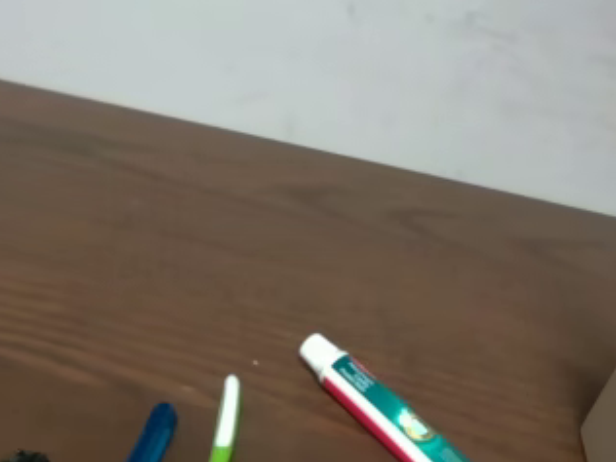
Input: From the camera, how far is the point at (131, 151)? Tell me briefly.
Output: Looks like 54.6 cm.
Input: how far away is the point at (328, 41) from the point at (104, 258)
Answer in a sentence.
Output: It's about 28.3 cm.
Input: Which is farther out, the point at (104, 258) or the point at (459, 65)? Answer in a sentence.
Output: I think the point at (459, 65).
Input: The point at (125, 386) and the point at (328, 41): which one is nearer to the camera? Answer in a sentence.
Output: That's the point at (125, 386).
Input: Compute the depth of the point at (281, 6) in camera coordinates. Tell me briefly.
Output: 55.6 cm from the camera.
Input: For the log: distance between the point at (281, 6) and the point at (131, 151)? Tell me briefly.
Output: Straight line: 17.9 cm.
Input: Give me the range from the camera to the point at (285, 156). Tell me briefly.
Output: Roughly 59.0 cm from the viewpoint.
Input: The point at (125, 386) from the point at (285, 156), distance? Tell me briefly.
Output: ~31.5 cm
